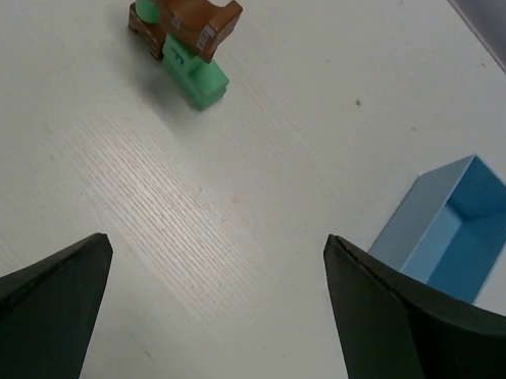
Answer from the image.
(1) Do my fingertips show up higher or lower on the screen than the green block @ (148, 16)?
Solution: Lower.
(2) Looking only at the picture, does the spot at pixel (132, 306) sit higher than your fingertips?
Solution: No.
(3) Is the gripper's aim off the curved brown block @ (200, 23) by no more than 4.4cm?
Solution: Yes.
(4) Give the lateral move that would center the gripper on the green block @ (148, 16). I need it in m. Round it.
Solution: Left by 0.07m.
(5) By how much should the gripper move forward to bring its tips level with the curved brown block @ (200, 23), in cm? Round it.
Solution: Around 19cm.
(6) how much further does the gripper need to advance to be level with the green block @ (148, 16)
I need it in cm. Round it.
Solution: Around 25cm.
